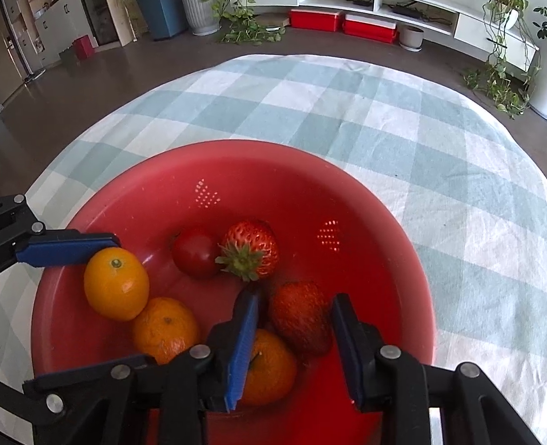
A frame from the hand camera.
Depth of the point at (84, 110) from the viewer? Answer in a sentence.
Relative to the camera, the point at (84, 110) sits at a depth of 4.6 ft.
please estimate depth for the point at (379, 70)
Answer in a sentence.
The point at (379, 70) has a depth from the camera of 1.0 ft.
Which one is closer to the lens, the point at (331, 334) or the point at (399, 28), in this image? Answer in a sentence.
Comparing the point at (331, 334) and the point at (399, 28), the smaller distance from the camera belongs to the point at (331, 334).
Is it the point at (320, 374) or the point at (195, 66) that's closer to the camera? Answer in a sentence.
Comparing the point at (320, 374) with the point at (195, 66), the nearer to the camera is the point at (320, 374).
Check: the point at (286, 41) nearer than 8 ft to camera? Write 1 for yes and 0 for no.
1
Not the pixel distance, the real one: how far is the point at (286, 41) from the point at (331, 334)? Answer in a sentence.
The distance of the point at (286, 41) from the point at (331, 334) is about 6.0 ft.
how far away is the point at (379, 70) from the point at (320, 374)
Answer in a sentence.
The direct distance between the point at (320, 374) and the point at (379, 70) works out to 1.1 ft.
